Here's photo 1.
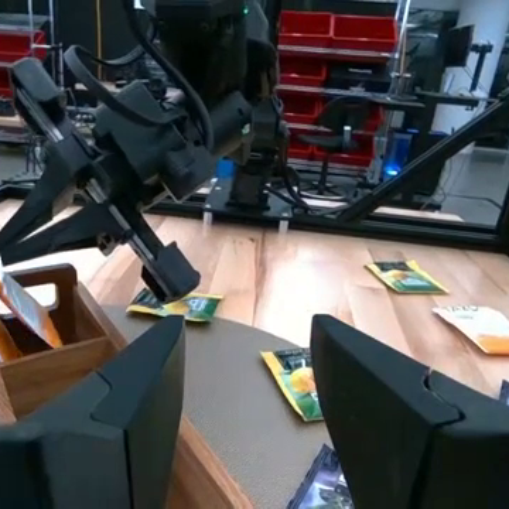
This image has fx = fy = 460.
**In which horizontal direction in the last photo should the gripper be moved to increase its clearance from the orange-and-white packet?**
Right

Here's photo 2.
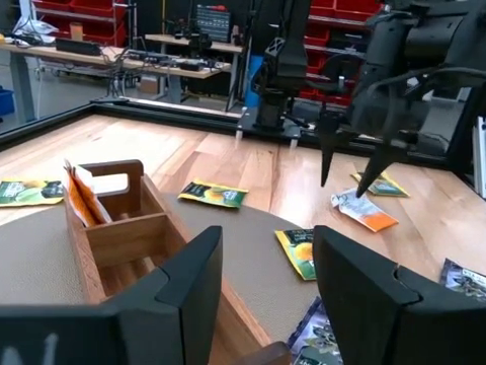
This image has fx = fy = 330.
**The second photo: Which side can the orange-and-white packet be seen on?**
Right

